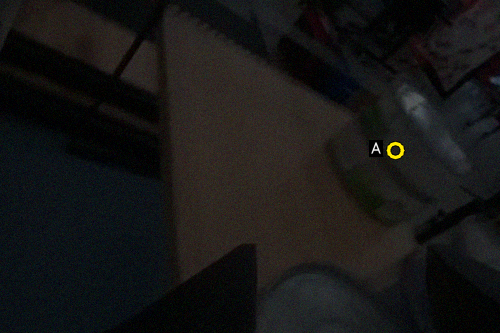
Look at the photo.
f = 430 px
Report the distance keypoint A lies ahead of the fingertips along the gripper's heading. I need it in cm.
16.0
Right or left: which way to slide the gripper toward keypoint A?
right
